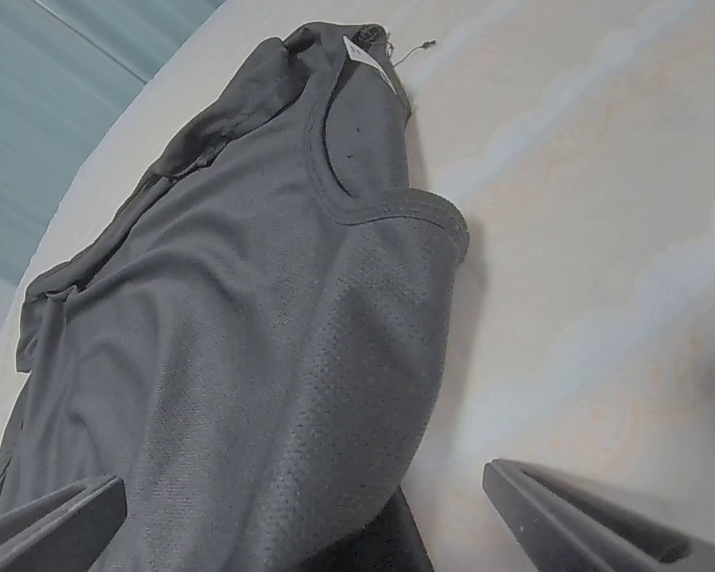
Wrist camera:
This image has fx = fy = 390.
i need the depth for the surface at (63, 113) 1322mm
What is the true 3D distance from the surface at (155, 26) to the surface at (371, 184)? 1619mm
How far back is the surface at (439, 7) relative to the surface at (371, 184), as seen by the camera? 55mm
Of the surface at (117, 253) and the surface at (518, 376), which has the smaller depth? the surface at (518, 376)
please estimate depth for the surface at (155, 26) 1209mm
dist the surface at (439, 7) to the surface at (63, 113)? 1817mm
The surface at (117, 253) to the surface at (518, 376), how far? 360mm
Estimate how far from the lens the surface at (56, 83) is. 1219mm
